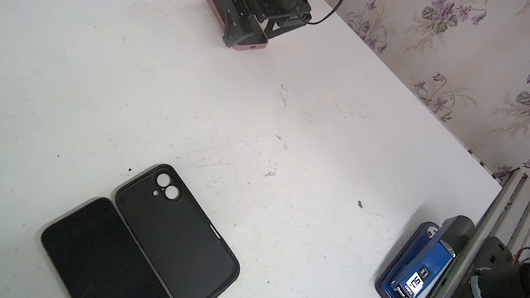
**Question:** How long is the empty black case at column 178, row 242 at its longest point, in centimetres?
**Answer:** 15.4 centimetres.

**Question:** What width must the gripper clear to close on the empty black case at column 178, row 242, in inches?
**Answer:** 3.0 inches.

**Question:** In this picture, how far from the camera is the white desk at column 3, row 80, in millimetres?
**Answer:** 354 millimetres.

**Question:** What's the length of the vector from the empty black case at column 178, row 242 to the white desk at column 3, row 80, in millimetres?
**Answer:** 282 millimetres.

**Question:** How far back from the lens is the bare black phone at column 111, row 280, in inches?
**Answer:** 11.1 inches.

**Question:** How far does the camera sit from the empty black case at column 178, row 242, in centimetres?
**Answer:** 31.8 centimetres.

